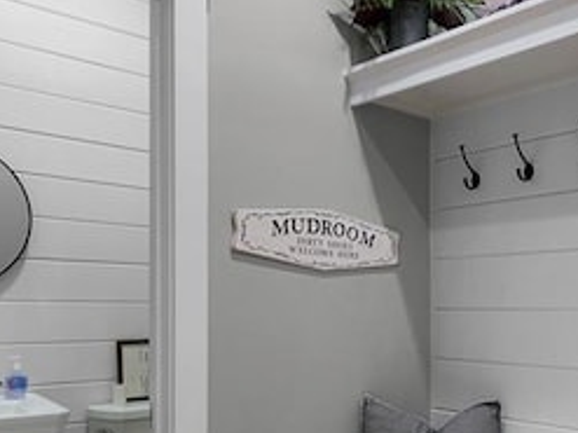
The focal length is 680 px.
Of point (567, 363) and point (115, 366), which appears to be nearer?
point (567, 363)

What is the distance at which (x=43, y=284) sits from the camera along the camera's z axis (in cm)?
324

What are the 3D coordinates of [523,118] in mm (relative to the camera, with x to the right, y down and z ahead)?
(719, -306, 2036)

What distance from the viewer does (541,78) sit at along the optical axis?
192 centimetres

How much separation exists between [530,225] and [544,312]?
0.89 feet

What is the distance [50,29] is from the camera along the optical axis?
133 inches

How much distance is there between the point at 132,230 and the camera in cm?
348

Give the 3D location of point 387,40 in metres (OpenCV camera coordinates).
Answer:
(0.31, -0.52, 2.11)

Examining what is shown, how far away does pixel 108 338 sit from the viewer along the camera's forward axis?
3.36 meters

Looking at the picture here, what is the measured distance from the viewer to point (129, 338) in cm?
340

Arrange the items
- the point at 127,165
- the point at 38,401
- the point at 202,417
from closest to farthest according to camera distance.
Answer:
the point at 202,417, the point at 38,401, the point at 127,165

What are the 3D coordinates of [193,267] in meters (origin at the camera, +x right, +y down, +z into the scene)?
(-0.22, 0.13, 1.80)

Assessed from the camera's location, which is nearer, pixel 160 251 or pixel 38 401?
pixel 160 251

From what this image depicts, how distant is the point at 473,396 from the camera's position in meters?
2.10

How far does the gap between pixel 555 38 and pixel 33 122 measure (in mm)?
2354

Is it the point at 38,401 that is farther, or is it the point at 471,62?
the point at 38,401

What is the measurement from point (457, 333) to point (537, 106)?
30.3 inches

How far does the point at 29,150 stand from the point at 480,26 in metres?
2.15

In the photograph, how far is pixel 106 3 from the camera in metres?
3.51

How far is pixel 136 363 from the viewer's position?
335 cm

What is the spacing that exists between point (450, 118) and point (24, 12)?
1959 millimetres

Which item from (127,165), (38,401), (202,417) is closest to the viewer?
(202,417)

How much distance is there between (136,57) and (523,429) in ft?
8.32
